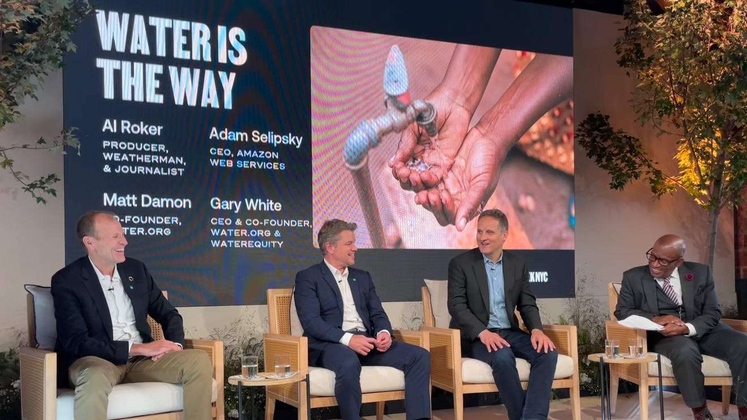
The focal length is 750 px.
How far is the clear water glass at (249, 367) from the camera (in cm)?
353.7
